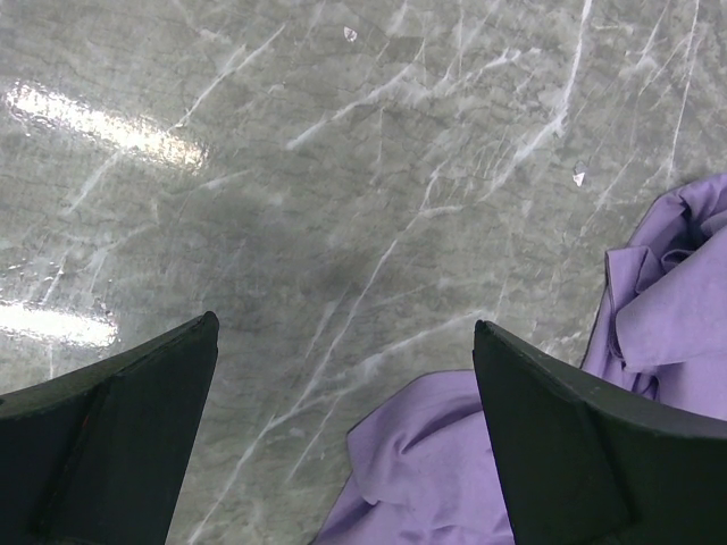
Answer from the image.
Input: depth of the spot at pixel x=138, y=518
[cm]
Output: around 9.8 cm
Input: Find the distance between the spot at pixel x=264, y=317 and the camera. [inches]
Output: around 9.2 in
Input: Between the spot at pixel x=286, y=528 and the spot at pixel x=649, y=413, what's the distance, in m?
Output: around 0.243 m
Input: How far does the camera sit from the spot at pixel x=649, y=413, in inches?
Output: around 2.8 in
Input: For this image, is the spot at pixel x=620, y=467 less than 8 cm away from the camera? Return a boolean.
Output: true
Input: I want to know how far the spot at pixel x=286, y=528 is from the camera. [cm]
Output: around 25.9 cm
